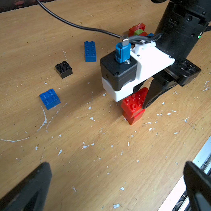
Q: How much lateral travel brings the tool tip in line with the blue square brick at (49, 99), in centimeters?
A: Left: 14.0 cm
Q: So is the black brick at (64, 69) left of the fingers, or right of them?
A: Left
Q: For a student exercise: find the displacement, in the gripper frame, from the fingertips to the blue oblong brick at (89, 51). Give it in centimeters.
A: Left: 6.8 cm, up: 0.4 cm and forward: 34.0 cm
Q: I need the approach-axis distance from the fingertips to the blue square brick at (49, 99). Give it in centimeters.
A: 19.9 cm
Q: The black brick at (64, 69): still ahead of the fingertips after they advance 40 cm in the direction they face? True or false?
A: False
